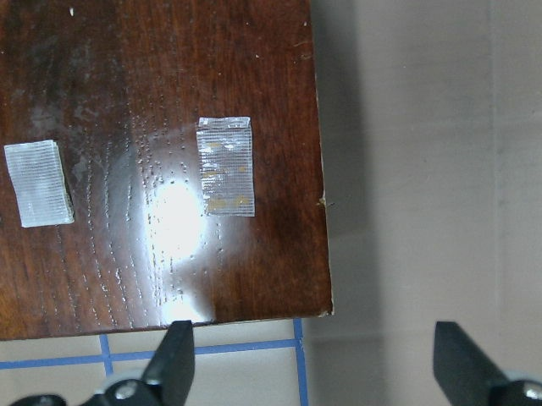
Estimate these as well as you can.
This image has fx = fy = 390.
The distance between the camera and pixel (351,16) comes out to 42 cm.
The depth at pixel (398,33) is 42 cm.
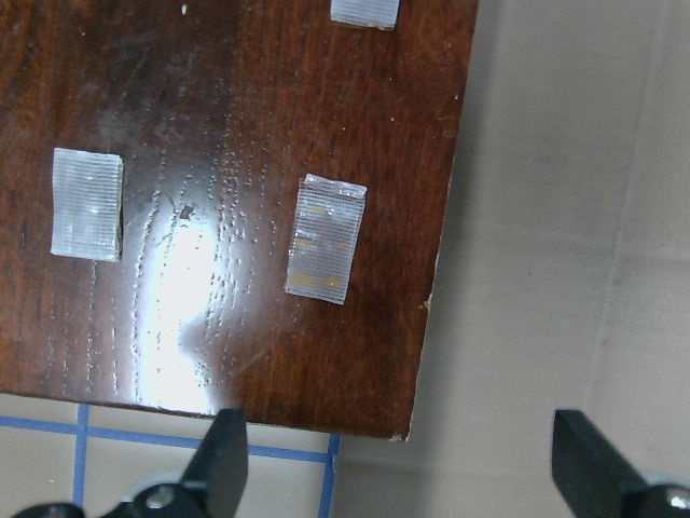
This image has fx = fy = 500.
The distance between the camera and pixel (153,78) comes out to 24 cm.
The depth at pixel (157,92) is 24 cm.
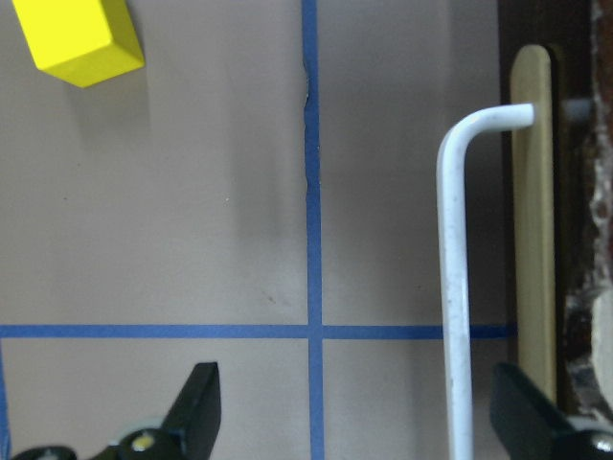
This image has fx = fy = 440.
The distance between the camera and pixel (338,215) comes out to 31 cm.
The depth at pixel (36,377) is 33 cm.
